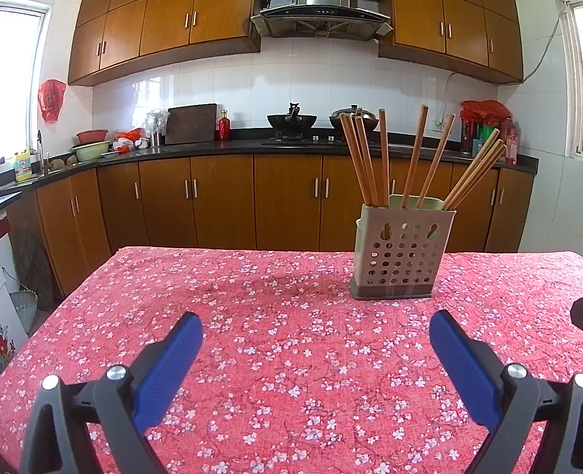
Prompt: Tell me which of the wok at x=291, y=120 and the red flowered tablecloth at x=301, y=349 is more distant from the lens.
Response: The wok, it's more distant.

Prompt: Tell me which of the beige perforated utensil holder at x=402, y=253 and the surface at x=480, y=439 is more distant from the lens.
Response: The beige perforated utensil holder at x=402, y=253, it's more distant.

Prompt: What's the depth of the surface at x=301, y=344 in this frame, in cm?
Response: I'd estimate 30.3 cm.

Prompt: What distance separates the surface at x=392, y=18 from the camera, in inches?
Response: Approximately 50.2 in.

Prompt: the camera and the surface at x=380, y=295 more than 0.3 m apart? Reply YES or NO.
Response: YES

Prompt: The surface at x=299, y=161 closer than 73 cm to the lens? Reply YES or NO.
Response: NO

